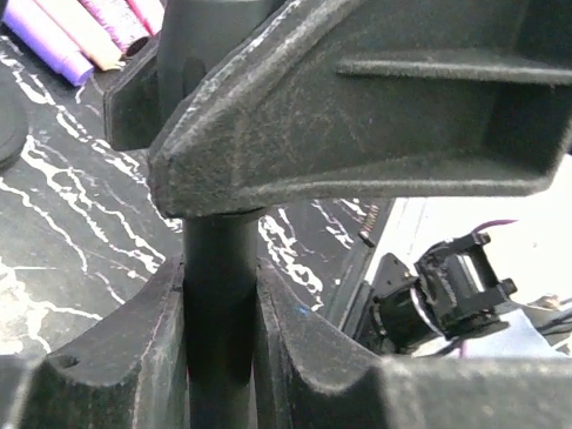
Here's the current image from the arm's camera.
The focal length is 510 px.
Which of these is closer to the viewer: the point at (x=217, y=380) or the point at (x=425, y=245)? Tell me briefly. I'd say the point at (x=217, y=380).
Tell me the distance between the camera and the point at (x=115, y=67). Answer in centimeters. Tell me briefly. Looks like 52cm.
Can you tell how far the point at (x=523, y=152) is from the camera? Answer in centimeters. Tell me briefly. Around 11cm.
